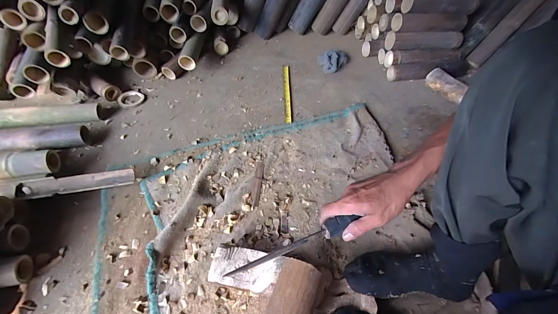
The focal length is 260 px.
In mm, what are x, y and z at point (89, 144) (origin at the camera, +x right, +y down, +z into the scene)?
(-517, -35, 718)

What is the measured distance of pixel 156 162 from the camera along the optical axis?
68.3cm

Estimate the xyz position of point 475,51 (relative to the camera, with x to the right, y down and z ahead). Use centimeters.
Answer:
(70.1, -37.5, 93.8)

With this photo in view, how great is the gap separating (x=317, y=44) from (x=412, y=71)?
365mm

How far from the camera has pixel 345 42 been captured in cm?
107.4

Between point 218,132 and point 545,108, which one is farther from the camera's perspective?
point 218,132

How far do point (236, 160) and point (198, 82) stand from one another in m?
0.37

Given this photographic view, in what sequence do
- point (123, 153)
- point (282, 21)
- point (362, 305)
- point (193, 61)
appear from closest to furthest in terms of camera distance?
point (362, 305), point (123, 153), point (193, 61), point (282, 21)

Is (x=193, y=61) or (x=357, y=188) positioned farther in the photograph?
(x=193, y=61)

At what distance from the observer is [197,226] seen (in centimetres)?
58.0

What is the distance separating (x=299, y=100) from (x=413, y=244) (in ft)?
1.71

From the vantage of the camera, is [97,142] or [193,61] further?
[193,61]

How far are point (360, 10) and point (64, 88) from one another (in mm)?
1037

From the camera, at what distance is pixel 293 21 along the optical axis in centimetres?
106.7

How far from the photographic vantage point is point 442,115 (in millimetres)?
825

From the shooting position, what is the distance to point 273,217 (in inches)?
23.62

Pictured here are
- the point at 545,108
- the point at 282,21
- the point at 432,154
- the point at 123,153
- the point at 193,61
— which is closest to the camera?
the point at 545,108

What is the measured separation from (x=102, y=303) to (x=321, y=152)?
57.5 cm

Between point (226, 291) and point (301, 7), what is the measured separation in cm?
100.2

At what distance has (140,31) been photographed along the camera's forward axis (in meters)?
0.84

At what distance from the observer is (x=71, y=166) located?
0.68 meters

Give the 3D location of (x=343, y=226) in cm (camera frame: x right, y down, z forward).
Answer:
(10.7, 11.6, 43.6)

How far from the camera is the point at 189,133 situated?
2.487 ft
